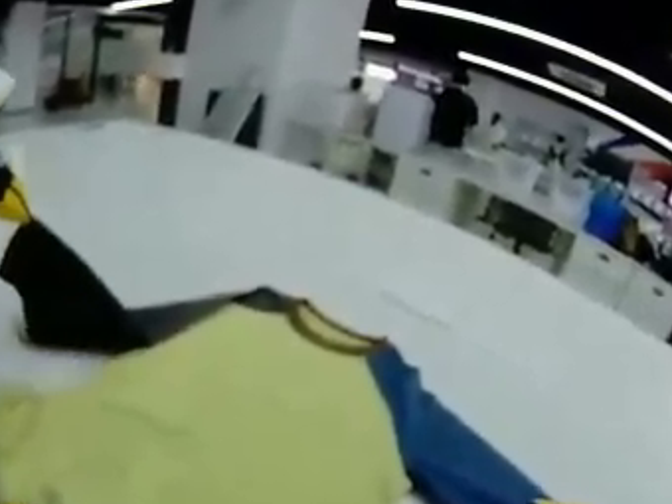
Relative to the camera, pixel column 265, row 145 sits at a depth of 3.0 metres.
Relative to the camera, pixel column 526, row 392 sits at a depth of 0.5 metres.
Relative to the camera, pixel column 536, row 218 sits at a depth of 3.1 metres.
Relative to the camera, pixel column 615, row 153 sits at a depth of 5.2 metres.
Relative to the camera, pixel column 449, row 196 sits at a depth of 2.5 metres.
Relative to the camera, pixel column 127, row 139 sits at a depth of 1.4 metres.
